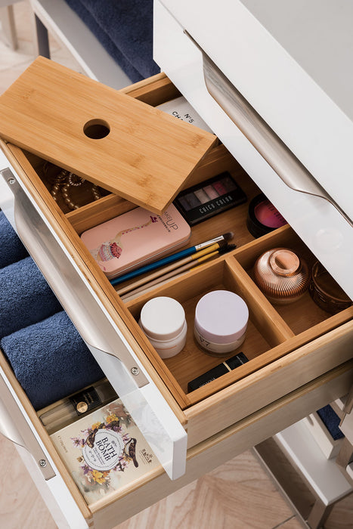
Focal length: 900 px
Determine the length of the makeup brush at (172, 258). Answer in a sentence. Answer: I'd guess 16.7 cm.
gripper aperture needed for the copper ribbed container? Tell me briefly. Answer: 7.0 cm wide.
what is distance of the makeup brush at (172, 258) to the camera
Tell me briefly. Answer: About 114.1 cm from the camera.
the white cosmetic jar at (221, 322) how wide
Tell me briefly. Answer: About 6.2 cm, judging by the image.
